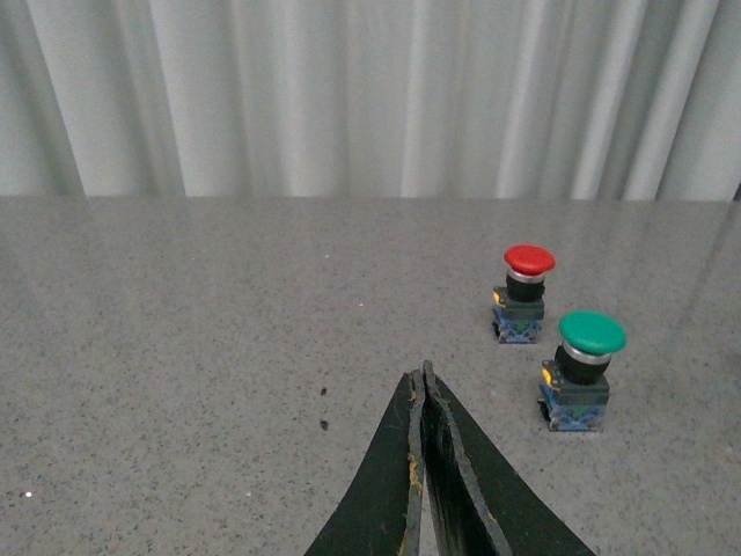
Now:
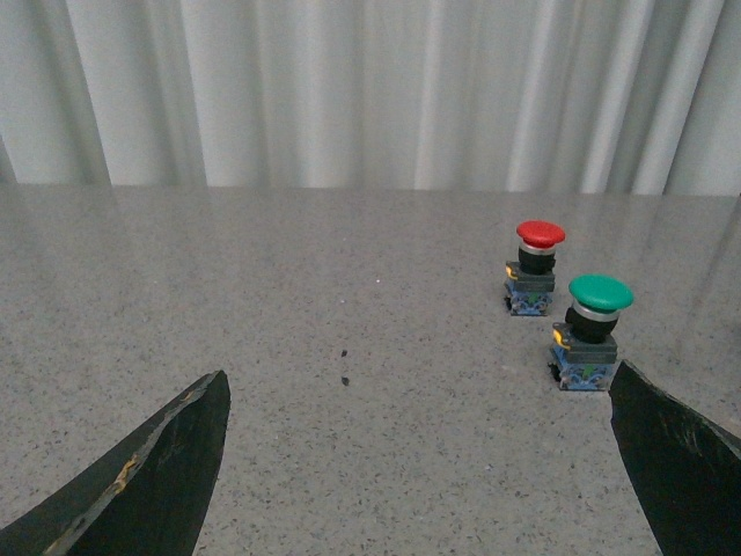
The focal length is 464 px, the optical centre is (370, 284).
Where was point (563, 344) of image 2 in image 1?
[552, 386]
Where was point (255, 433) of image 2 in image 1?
[226, 490]
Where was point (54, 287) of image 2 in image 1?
[19, 317]
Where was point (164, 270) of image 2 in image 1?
[137, 295]
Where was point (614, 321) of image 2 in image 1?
[605, 364]
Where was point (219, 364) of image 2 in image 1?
[191, 406]
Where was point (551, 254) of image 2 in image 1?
[540, 281]
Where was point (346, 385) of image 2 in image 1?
[325, 429]
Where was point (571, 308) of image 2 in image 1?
[561, 347]
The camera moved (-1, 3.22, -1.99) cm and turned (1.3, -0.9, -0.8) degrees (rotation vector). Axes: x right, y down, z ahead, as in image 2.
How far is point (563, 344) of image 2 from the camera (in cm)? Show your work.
In image 1: (552, 386)
Lens distortion: small
Without the rotation = (552, 386) rotated by (-1.3, 0.9, 0.8) degrees = (560, 400)
Disparity in y = 400 − 344 = 56 px
Pixels from centre = 400 − 284 = 116 px
Depth = (focal length × move down − pixels from centre × move ahead) ÷ disparity = (464 × 3.22 − 116 × (-1.99)) ÷ 56 = (1494.08 − (-230.84)) ÷ 56 = 1724.92 ÷ 56 = 30.8 cm
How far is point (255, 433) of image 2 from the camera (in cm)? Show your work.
In image 1: (226, 490)
Lens distortion: small
Without the rotation = (226, 490) rotated by (-1.3, 0.9, 0.8) degrees = (230, 500)
Disparity in y = 500 − 433 = 67 px
Pixels from centre = 500 − 284 = 216 px
Depth = (focal length × move down − pixels from centre × move ahead) ÷ disparity = (464 × 3.22 − 216 × (-1.99)) ÷ 67 = (1494.08 − (-429.84)) ÷ 67 = 1923.92 ÷ 67 = 28.7 cm
